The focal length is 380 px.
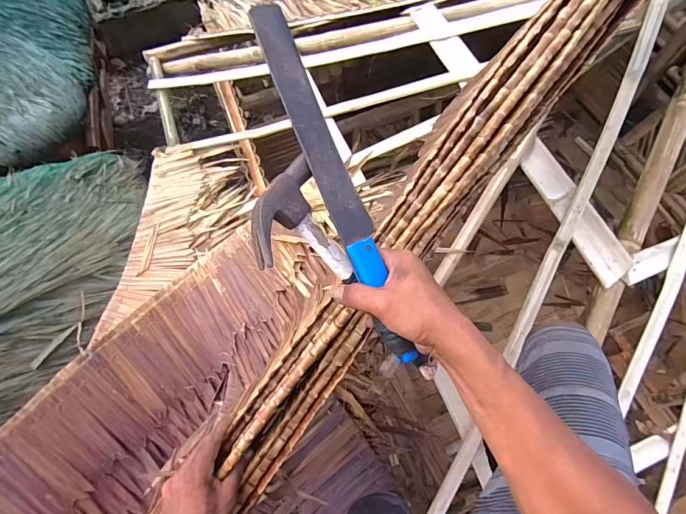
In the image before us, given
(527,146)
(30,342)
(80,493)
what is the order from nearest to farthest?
(527,146) < (80,493) < (30,342)

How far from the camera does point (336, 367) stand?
46.3cm

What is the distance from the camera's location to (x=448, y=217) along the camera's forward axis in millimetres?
452

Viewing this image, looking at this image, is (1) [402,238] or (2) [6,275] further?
(2) [6,275]

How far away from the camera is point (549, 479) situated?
0.940ft

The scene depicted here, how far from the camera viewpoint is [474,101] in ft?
1.531

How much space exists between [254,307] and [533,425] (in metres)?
1.030

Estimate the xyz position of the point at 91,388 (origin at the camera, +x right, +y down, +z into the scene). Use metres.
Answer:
(-0.791, 0.416, 1.236)

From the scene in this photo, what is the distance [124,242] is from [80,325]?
0.413 metres

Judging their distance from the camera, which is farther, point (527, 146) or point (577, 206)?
point (527, 146)

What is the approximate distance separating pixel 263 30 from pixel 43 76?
2.470 meters

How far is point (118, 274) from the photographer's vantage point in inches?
61.62

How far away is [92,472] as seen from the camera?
116.8 centimetres

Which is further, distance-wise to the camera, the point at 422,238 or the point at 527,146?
the point at 527,146

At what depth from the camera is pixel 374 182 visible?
125.9 centimetres

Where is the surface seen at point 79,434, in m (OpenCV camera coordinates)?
(-0.794, 0.536, 1.186)

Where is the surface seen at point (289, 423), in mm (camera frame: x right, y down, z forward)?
(-64, 201, 470)

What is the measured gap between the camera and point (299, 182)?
1.149ft

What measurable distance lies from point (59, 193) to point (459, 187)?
185.7 cm

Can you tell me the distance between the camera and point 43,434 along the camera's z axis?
114.8cm

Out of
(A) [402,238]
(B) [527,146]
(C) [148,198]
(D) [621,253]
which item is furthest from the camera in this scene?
(C) [148,198]

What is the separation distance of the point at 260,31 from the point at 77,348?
1345mm

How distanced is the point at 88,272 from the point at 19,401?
48.3cm
